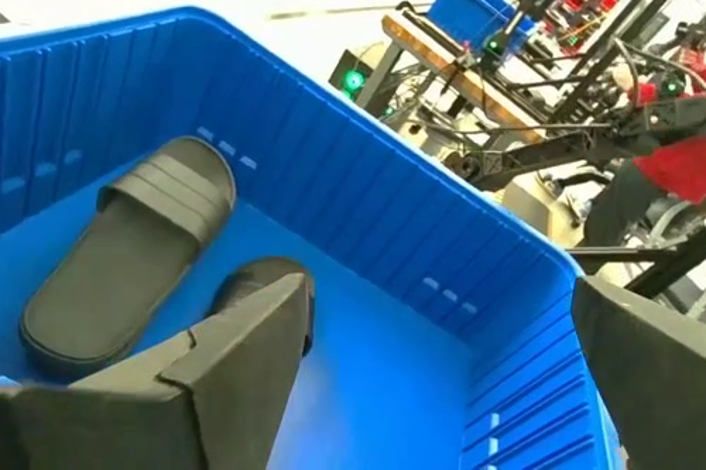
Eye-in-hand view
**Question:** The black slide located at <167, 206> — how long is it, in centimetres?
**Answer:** About 23.5 centimetres

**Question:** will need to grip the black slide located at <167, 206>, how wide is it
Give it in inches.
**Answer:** About 3.4 inches

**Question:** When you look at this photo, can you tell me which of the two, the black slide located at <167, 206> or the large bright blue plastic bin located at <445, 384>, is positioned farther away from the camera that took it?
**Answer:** The large bright blue plastic bin

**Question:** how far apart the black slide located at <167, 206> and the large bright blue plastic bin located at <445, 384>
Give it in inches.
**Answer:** About 14.8 inches

